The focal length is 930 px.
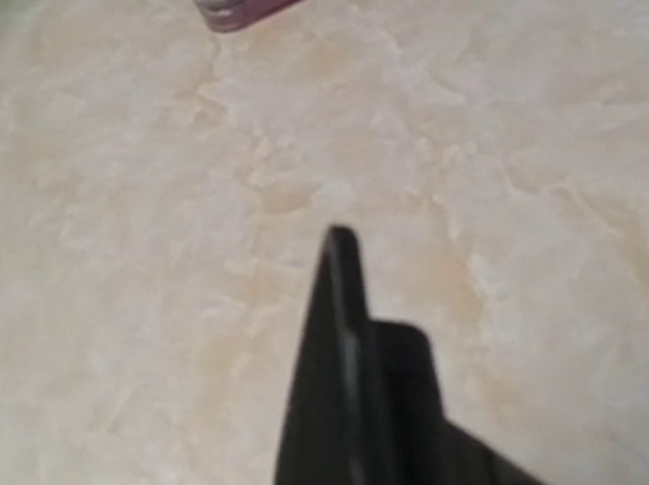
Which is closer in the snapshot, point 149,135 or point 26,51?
point 149,135

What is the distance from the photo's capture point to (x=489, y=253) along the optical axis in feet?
0.873

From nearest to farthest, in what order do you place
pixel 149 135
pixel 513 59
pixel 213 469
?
pixel 213 469 → pixel 513 59 → pixel 149 135

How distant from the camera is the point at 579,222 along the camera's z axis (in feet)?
0.865

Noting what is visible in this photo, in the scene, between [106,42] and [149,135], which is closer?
[149,135]

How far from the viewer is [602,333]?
238 millimetres

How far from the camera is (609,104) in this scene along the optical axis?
0.951 feet

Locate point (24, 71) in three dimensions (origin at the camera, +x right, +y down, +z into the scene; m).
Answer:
(-0.138, -0.078, 0.408)

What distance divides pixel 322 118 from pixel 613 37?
106 mm

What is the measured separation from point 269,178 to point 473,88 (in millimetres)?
76

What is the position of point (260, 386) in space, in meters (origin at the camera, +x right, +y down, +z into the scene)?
(-0.018, 0.040, 0.259)

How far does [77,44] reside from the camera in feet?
1.346

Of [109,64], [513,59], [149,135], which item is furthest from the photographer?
[109,64]

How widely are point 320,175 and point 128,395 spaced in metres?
0.096

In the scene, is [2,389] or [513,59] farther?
[513,59]

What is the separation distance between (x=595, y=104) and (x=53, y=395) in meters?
0.195

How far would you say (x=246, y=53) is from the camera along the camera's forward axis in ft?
1.198

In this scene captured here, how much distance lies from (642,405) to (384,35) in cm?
18.2

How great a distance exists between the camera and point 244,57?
0.364 m

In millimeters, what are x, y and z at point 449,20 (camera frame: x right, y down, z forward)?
(47, -83, 340)

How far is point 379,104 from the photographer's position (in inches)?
12.67

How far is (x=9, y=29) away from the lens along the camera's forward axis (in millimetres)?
440

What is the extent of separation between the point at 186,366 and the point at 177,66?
0.151 metres
